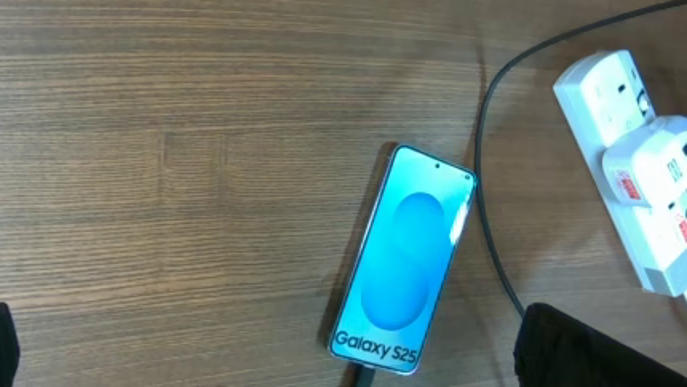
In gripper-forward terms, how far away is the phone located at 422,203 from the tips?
228 millimetres.

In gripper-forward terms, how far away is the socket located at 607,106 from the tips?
282 millimetres.

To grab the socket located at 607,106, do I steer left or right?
Right.

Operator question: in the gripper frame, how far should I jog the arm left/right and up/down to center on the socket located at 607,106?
Right: 247 millimetres, down: 67 millimetres.

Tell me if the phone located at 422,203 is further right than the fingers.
Yep.

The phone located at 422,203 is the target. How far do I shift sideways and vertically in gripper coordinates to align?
Right: 102 millimetres, down: 116 millimetres.

